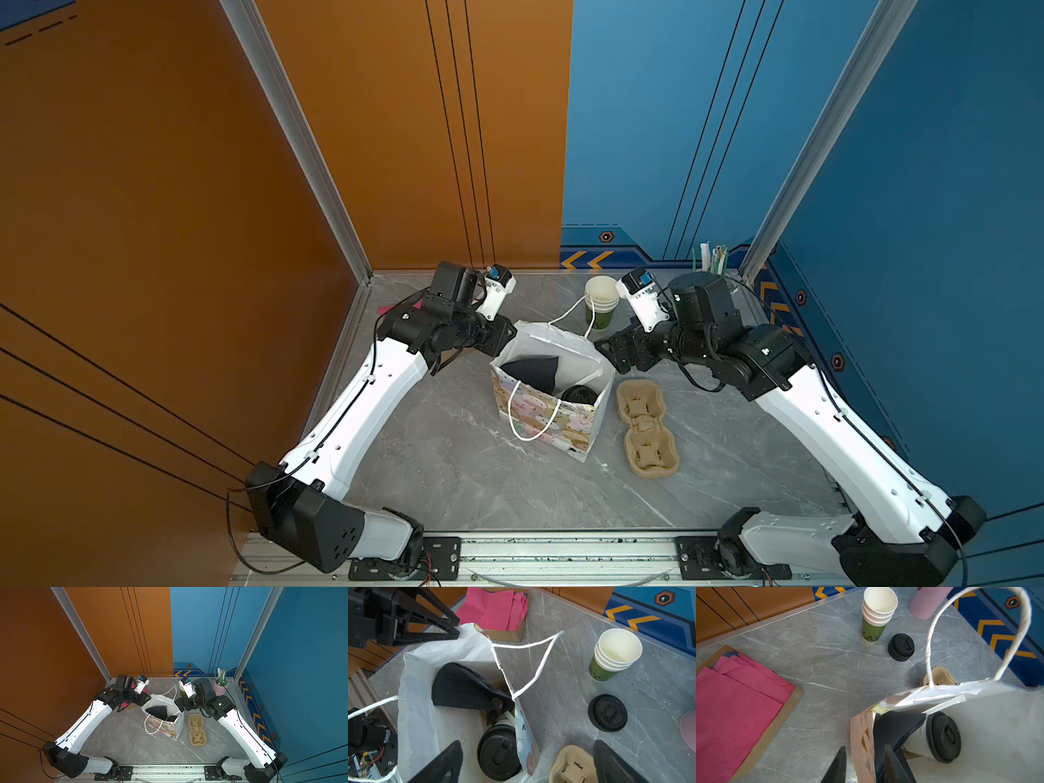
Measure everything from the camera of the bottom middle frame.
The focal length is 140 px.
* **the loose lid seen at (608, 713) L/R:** Right.
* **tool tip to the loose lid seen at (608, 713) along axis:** 20.9 centimetres.
